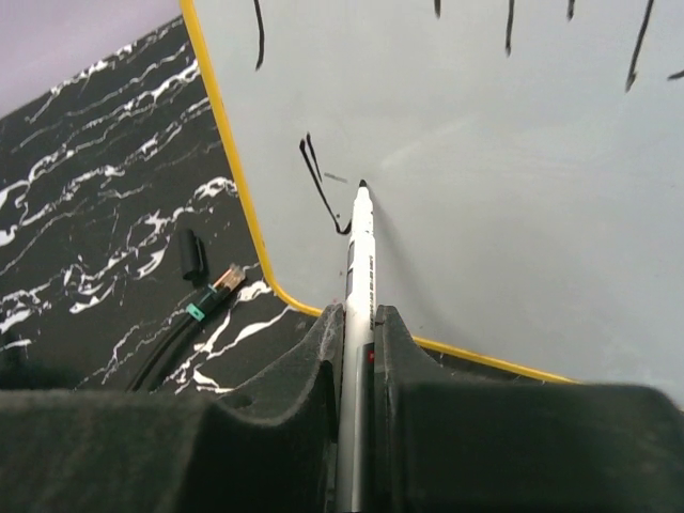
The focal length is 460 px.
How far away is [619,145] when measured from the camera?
0.15 metres

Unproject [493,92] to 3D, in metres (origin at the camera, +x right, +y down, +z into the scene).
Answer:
(0.052, -0.057, 0.156)

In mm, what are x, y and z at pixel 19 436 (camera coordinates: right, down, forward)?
(-22, 12, 34)

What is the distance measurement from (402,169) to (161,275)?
0.23 meters

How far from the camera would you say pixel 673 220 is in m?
0.15

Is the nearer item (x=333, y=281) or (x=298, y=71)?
(x=298, y=71)

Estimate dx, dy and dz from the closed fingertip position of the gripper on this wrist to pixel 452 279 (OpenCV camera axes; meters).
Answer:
(0.047, -0.008, 0.072)

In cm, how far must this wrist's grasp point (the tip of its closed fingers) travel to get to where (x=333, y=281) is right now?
11.1

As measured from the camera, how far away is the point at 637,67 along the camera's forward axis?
130mm

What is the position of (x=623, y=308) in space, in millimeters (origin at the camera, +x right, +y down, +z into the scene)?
(119, 22, 184)

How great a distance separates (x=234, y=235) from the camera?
353mm

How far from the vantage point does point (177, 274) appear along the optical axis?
0.35m

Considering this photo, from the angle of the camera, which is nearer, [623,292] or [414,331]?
[623,292]

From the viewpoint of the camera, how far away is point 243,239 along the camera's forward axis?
13.77 inches

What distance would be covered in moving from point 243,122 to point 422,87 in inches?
3.31

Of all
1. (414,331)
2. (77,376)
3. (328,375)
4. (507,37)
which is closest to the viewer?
(328,375)

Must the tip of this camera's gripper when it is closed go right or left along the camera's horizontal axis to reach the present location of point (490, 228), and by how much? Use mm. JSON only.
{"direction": "right", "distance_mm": 57}

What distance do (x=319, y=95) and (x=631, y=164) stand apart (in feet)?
0.38

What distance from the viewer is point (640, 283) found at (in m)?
0.17

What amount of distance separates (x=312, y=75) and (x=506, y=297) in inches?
5.10

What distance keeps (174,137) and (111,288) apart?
0.15 metres

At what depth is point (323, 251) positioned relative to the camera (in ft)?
0.81

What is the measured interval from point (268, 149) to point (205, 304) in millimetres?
144

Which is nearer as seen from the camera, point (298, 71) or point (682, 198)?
point (682, 198)

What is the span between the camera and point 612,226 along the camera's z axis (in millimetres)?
165

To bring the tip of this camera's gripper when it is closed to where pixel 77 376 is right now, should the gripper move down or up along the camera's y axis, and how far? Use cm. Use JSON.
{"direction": "down", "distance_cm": 6.2}

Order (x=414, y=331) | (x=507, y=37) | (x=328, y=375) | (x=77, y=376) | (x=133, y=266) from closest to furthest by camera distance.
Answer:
(x=328, y=375), (x=507, y=37), (x=414, y=331), (x=77, y=376), (x=133, y=266)
